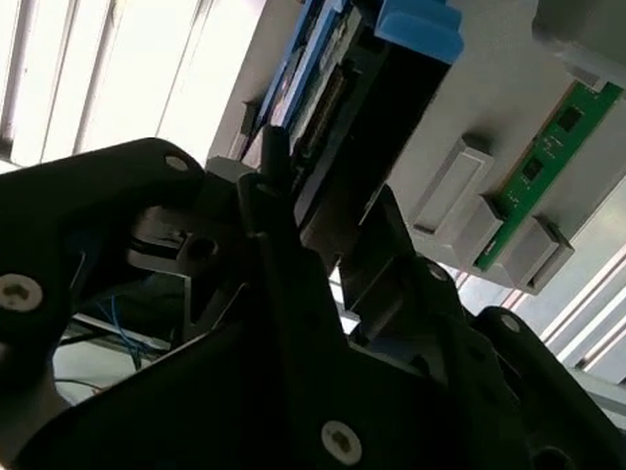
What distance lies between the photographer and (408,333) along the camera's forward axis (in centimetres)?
11.2

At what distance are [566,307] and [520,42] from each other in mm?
182

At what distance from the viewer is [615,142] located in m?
0.286

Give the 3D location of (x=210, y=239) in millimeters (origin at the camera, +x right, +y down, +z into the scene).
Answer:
(-21, 1, 109)

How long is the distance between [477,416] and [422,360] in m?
0.021

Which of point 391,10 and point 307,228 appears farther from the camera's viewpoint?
point 307,228

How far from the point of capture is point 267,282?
0.285 feet

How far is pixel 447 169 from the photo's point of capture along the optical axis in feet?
0.929

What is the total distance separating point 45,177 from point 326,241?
71 millimetres

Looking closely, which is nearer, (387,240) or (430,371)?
(430,371)

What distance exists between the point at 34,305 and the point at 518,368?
0.092 m

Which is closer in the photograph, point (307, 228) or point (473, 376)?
point (473, 376)

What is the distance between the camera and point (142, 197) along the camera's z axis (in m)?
0.096

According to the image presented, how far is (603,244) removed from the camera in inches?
12.86

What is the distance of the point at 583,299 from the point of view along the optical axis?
0.350m

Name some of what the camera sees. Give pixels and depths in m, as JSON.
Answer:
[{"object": "holder plate", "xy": [501, 35], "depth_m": 0.253}, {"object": "disk", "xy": [345, 89], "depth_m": 0.114}]

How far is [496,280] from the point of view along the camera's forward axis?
334 millimetres

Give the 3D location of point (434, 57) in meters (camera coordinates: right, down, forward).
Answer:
(0.024, -0.035, 0.105)
